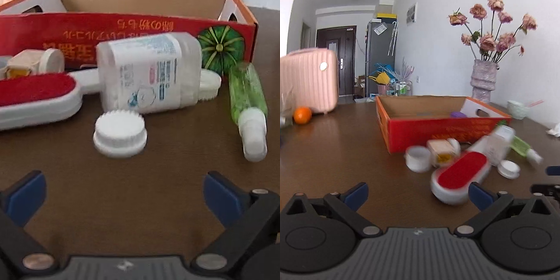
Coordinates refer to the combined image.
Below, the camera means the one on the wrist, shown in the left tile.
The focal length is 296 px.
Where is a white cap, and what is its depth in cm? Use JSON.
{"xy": [119, 134], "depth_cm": 21.3}
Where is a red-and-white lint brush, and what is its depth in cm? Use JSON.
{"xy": [15, 103], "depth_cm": 23.0}
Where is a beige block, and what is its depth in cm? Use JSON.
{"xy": [24, 64], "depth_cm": 28.6}
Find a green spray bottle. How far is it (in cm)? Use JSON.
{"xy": [248, 103], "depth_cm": 22.6}
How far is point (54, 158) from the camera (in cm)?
21.2
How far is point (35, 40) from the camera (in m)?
0.33
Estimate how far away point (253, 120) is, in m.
0.21
